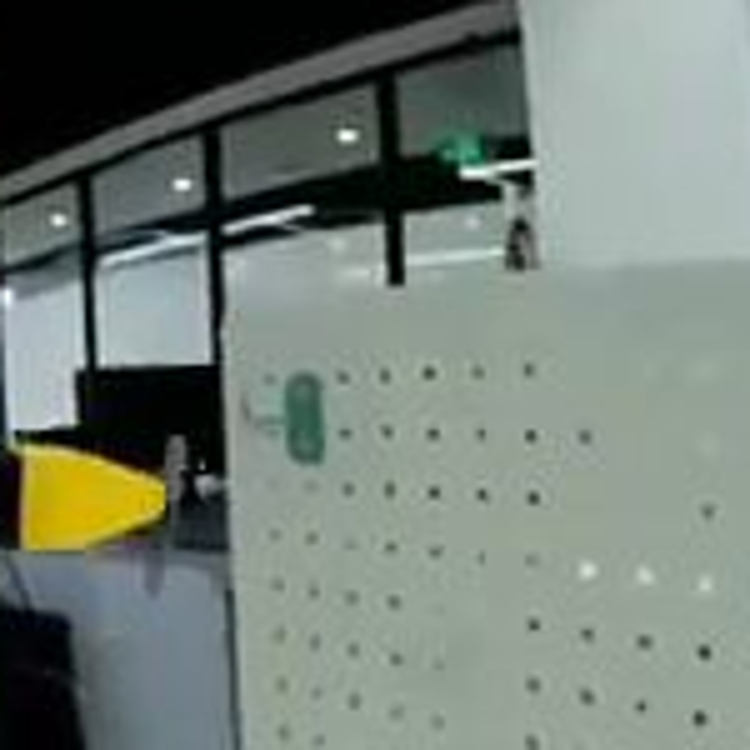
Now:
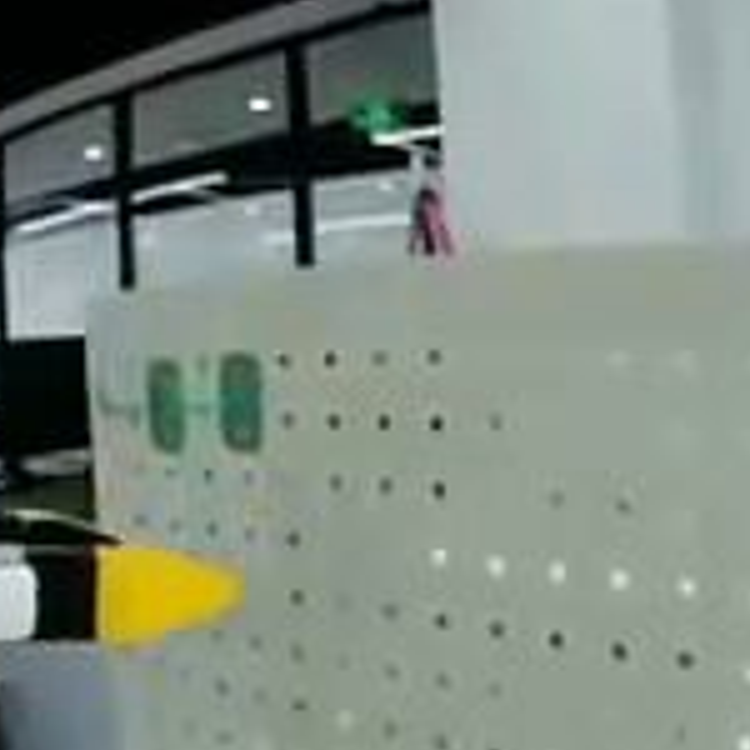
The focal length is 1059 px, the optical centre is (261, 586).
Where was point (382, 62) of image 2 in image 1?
[471, 94]
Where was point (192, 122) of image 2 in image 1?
[281, 154]
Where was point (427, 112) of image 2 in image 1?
[517, 145]
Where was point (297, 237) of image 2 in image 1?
[387, 267]
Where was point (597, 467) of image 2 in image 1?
[688, 475]
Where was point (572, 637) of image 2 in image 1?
[659, 640]
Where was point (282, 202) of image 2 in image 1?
[371, 234]
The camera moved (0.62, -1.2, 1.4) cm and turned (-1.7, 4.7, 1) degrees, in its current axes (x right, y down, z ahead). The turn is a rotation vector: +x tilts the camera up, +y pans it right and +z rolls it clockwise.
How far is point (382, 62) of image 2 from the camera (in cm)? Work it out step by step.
In image 1: (471, 94)
Lens distortion: too large to triangulate
Estimated depth: about 364.4 cm
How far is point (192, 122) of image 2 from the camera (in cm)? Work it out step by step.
In image 1: (281, 154)
Lens distortion: too large to triangulate
Estimated depth: about 434.9 cm
